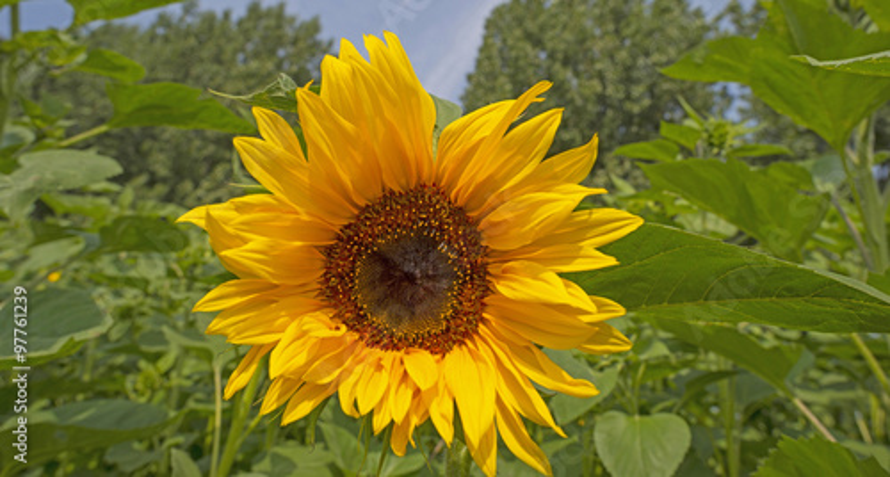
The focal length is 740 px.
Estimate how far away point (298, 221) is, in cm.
37.9
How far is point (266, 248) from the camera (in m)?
0.357
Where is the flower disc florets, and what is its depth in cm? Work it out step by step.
Position in the image: (408, 273)
Endpoints: (333, 307), (481, 239)
Apparent size = sqrt((481 - 333)^2 + (307 - 239)^2) = 163 px
Actual size: about 8.8 cm
Depth = focal length * actual size / apparent size = 740 * 8.8 / 163 = 40.0 cm
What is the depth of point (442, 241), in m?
0.399
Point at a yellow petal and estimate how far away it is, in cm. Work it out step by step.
Position in the image: (246, 369)
Endpoints: (225, 396), (267, 344)
Apparent size = sqrt((267 - 225)^2 + (396 - 344)^2) = 67 px
Actual size: about 3.2 cm
Depth = focal length * actual size / apparent size = 740 * 3.2 / 67 = 35.3 cm
